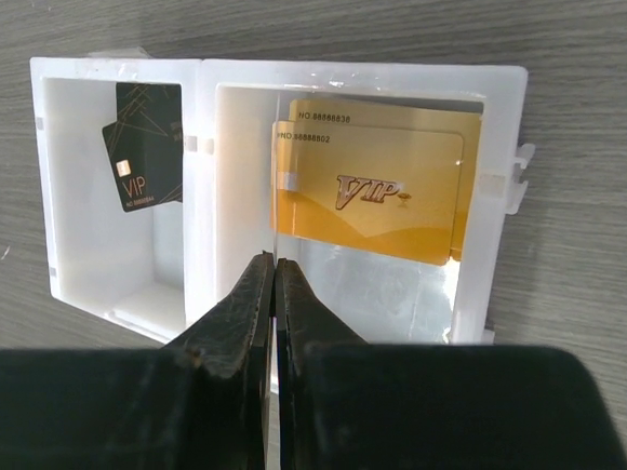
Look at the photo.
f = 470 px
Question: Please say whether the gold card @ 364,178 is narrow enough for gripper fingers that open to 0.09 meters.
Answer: yep

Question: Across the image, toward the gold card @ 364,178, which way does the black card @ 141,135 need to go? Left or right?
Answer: right

